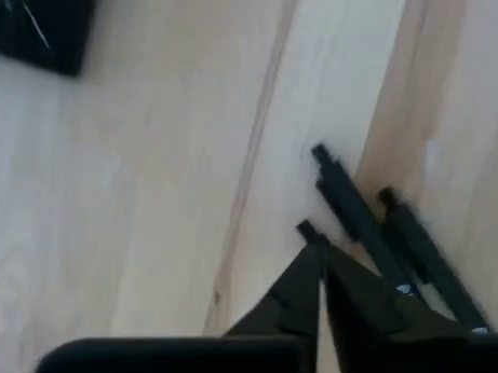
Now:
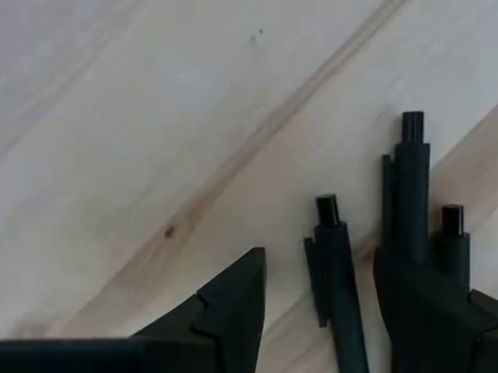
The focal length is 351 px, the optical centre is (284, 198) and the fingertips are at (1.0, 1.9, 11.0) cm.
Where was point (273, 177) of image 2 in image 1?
[260, 229]
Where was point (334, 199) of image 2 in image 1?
[307, 222]
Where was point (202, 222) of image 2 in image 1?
[232, 279]
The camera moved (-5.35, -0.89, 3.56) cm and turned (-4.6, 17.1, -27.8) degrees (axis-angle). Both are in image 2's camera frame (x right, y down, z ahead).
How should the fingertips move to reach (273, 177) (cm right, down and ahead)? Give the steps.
In image 1: (260, 229)
Lens distortion: small
Corrected for the turn = (260, 229) rotated by (4.6, -17.1, 27.8) degrees = (148, 161)
Disparity in x = 148 − 273 = -125 px
Pixels from centre = 148 − 284 = -136 px
Depth = (focal length × move right − pixels from centre × move ahead) ÷ disparity = (351 × (-5.35) − (-136) × 3.56) ÷ (-125) = (-1877.85 − (-484.16)) ÷ (-125) = -1393.69 ÷ (-125) = 11.1 cm
Right of the camera = (x − centre x) × depth ÷ focal length = (273 − 284) × 11.1 ÷ 351 = -0.3 cm
Down from the camera = (y − centre y) × depth ÷ focal length = (177 − 198) × 11.1 ÷ 351 = -0.7 cm
From the fingertips = (right, down, depth) − fingertips = (-0.3, -0.7, 11.1) − (1.0, 1.9, 11.0) = (-1.3, -2.6, 0.1) cm
Between the fingers? no
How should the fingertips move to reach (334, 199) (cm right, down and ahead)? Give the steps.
In image 1: (307, 222)
Lens distortion: small
Corrected for the turn = (307, 222) rotated by (4.6, -17.1, 27.8) degrees = (197, 178)
Disparity in x = 197 − 334 = -137 px
Pixels from centre = 197 − 284 = -87 px
Depth = (focal length × move right − pixels from centre × move ahead) ÷ disparity = (351 × (-5.35) − (-87) × 3.56) ÷ (-137) = (-1877.85 − (-309.72)) ÷ (-137) = -1568.13 ÷ (-137) = 11.4 cm
Right of the camera = (x − centre x) × depth ÷ focal length = (334 − 284) × 11.4 ÷ 351 = 1.6 cm
Down from the camera = (y − centre y) × depth ÷ focal length = (199 − 198) × 11.4 ÷ 351 = 0.0 cm
From the fingertips = (right, down, depth) − fingertips = (1.6, 0.0, 11.4) − (1.0, 1.9, 11.0) = (0.6, -1.9, 0.4) cm
Between the fingers? maybe
